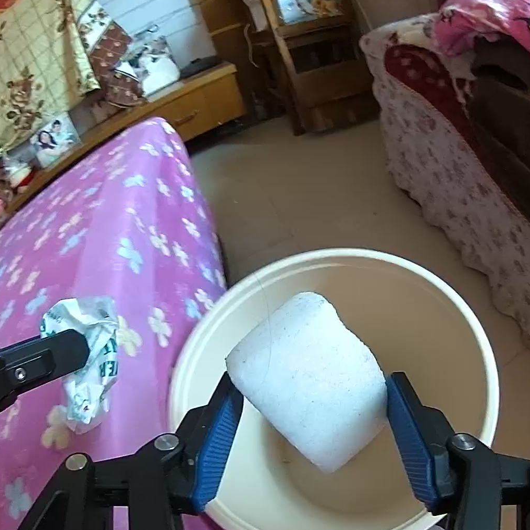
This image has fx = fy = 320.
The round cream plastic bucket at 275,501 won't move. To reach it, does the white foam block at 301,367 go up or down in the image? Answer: down
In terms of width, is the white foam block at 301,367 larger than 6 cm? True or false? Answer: false
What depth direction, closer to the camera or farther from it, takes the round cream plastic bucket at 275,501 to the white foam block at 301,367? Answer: closer
